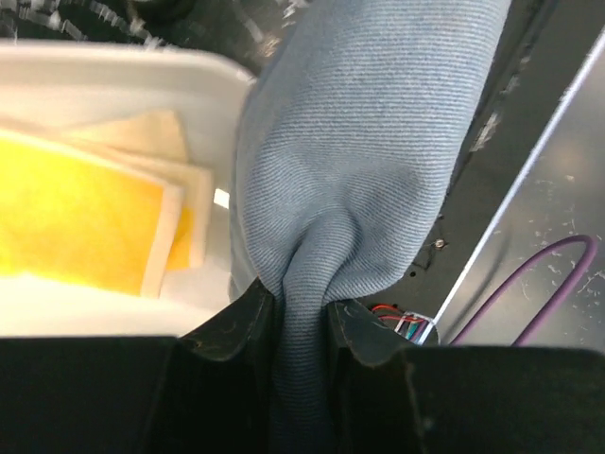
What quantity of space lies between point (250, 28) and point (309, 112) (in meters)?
0.250

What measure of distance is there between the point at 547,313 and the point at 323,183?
441 millimetres

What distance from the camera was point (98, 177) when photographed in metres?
0.303

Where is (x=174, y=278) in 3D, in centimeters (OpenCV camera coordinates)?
(-12.6, 4.7, 35.7)

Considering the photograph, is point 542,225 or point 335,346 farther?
point 542,225

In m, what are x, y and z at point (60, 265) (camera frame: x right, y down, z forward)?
(-0.213, 0.030, 0.318)

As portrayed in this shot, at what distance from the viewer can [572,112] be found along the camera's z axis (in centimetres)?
36.1

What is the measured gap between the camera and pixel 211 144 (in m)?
0.326

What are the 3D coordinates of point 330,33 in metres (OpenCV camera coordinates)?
(0.007, -0.052, 0.097)

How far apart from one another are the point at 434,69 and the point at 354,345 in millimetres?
69

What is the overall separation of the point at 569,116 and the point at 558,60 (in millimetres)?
57

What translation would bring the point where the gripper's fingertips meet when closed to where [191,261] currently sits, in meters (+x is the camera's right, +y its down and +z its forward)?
(-0.102, 0.009, 0.191)

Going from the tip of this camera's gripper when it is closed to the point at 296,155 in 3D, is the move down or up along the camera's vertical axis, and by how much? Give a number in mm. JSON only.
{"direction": "up", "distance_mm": 40}

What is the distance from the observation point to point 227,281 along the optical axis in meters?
0.367

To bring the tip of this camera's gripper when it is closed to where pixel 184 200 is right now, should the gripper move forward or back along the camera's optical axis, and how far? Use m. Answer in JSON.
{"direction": "forward", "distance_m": 0.170}

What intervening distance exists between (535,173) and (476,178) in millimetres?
66

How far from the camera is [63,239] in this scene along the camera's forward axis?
311 millimetres

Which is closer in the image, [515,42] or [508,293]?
[515,42]

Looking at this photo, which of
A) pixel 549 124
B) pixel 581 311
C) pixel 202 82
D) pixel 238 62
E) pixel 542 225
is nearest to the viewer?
pixel 202 82

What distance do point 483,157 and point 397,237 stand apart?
0.310 metres

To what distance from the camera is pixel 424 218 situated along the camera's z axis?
0.100m

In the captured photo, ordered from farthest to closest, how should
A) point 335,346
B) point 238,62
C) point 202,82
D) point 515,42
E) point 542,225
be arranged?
point 542,225, point 515,42, point 238,62, point 202,82, point 335,346

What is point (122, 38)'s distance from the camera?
0.292 m

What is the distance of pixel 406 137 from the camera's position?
9.5cm

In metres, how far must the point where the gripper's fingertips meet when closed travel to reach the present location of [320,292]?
0.046

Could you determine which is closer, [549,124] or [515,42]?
[515,42]

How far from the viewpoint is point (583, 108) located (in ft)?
1.187
